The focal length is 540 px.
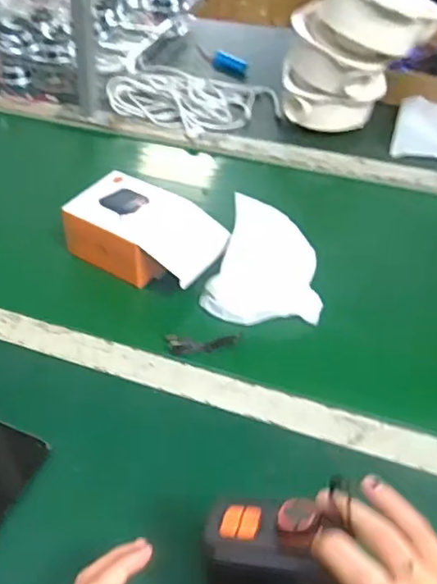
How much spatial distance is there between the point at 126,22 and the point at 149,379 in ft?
2.664

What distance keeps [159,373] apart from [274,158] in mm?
452

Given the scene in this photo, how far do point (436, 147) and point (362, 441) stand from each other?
49.0 cm

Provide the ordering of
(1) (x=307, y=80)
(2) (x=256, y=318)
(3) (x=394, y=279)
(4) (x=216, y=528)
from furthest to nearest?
(3) (x=394, y=279), (1) (x=307, y=80), (2) (x=256, y=318), (4) (x=216, y=528)

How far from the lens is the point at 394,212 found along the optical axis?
91.6 centimetres

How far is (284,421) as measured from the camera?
50.8cm

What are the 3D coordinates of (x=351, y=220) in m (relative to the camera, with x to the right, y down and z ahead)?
(0.202, -0.103, 0.948)

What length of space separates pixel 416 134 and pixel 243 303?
1.352ft

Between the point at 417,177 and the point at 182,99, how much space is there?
0.374m

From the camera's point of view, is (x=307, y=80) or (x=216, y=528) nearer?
(x=216, y=528)

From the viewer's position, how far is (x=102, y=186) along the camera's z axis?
655mm

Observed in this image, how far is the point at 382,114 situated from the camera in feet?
2.996

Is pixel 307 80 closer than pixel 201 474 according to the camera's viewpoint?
No

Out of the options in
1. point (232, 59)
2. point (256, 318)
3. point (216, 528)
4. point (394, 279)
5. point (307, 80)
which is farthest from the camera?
point (232, 59)

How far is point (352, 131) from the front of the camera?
0.912 metres

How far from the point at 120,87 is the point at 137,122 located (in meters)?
0.091

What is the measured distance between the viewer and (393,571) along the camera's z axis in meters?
0.285

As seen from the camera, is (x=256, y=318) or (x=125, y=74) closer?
(x=256, y=318)

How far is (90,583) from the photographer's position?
0.956 ft

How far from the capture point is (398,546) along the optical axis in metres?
0.288

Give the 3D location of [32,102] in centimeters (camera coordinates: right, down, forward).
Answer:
(-31.6, -30.6, 92.5)

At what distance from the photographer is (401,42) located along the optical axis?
787 millimetres

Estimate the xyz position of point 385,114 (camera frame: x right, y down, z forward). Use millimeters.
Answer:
(235, -250, 912)
